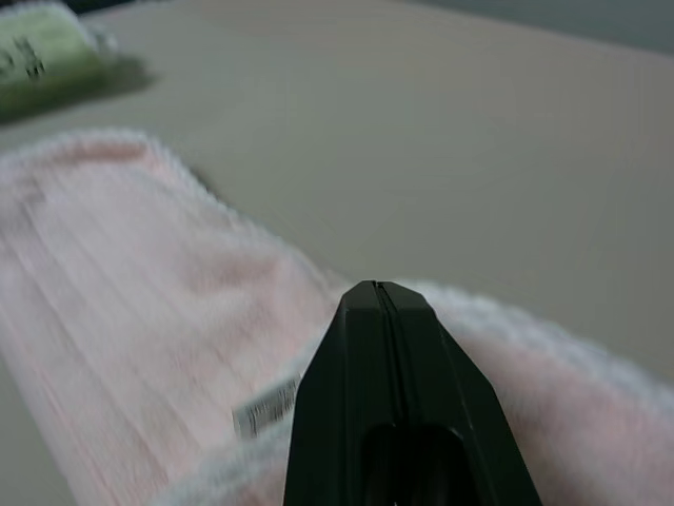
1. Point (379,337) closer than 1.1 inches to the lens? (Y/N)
N.
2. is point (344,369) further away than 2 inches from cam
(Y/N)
Y.
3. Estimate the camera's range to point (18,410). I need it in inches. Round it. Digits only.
5
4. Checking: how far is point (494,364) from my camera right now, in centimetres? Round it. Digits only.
10
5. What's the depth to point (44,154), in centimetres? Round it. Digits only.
23
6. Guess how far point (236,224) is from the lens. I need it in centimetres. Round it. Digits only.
19
